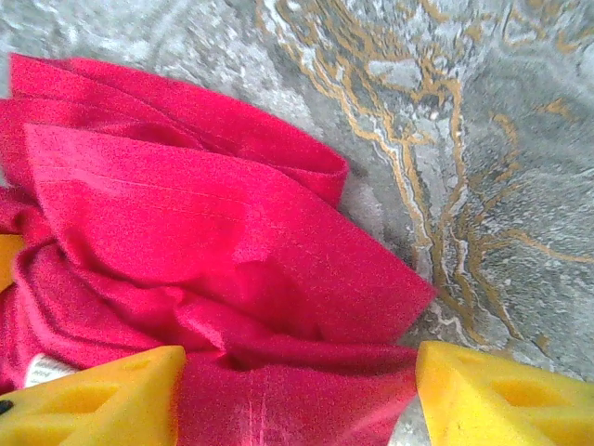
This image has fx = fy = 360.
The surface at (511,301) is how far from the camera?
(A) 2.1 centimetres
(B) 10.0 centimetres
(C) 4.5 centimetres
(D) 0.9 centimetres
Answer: B
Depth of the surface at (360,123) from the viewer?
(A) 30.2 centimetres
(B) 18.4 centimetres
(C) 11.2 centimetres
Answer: C
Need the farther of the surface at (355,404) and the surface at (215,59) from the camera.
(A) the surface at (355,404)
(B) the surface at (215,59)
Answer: B
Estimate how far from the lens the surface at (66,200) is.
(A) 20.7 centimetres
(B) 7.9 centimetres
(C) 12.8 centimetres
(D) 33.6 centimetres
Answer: C
